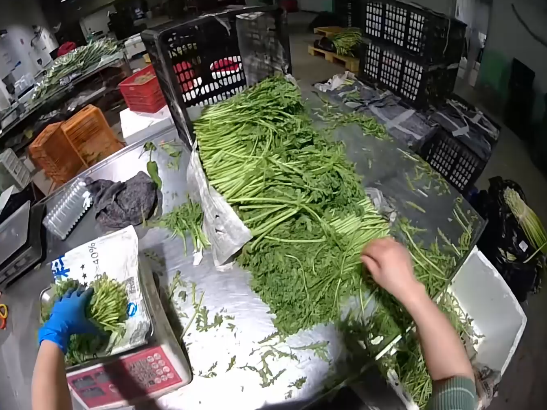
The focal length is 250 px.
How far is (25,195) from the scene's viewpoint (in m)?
1.507

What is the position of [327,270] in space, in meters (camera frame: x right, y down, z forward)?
(0.122, 0.142, 0.530)

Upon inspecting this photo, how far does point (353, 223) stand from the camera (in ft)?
1.996

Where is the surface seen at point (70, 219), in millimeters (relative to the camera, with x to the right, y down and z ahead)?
(-714, 43, 670)

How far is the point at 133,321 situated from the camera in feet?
1.314

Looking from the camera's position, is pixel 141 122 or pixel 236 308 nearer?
pixel 236 308

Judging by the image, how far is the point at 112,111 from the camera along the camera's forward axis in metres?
2.728

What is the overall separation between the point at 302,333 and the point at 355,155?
23.68 inches

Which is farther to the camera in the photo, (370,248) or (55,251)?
(55,251)

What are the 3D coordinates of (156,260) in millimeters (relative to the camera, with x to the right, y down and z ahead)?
(-320, 152, 622)

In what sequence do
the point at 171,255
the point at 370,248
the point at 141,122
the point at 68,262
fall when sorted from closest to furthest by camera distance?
the point at 370,248
the point at 68,262
the point at 171,255
the point at 141,122

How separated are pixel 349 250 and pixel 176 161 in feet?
2.128

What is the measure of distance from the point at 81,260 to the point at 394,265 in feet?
2.215

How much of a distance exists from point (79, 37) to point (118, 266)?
11.572 meters

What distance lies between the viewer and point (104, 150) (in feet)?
7.308

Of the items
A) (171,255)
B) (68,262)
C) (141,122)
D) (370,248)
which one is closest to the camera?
(370,248)

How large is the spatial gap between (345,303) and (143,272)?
1.577 feet

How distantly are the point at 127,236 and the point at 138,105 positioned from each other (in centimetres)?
190.8

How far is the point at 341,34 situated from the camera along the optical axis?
3.347m

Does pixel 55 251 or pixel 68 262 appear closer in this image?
pixel 68 262

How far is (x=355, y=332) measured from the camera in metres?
0.487

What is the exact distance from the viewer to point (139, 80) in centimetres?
174.0

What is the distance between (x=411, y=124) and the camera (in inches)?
45.12
